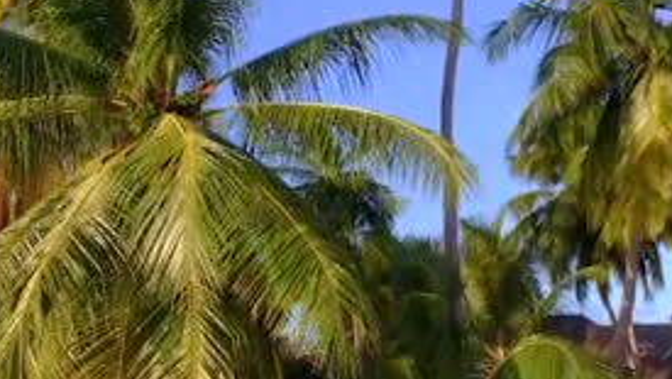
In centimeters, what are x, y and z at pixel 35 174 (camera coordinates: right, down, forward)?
(-283, -13, 984)

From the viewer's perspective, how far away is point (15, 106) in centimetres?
929

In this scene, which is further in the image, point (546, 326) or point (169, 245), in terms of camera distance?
point (546, 326)

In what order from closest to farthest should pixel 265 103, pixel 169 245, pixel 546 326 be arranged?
pixel 169 245
pixel 265 103
pixel 546 326

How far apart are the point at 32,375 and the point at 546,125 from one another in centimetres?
857

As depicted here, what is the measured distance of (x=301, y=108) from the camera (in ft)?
31.3

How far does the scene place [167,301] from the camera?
915cm

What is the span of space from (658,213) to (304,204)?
5964mm

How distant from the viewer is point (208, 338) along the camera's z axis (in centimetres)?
870

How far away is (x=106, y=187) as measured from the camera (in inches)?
346

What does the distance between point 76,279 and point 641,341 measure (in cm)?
2413

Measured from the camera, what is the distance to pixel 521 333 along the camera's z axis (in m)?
22.7

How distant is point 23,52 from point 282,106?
2338 millimetres

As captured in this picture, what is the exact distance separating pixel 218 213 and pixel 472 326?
48.0ft

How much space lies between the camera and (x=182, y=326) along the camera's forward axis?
29.4 ft

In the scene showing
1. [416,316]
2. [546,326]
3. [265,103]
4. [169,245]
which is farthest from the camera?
[546,326]

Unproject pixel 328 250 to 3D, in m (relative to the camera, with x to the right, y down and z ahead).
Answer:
(-0.06, 0.54, 8.90)

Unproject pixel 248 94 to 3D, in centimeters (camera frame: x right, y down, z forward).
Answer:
(-84, -91, 994)

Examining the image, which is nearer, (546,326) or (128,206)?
(128,206)

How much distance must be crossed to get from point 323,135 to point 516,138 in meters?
6.60

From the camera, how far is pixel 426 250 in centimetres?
2333

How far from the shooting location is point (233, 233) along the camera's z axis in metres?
8.91

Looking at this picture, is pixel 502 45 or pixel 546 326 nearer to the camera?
pixel 502 45
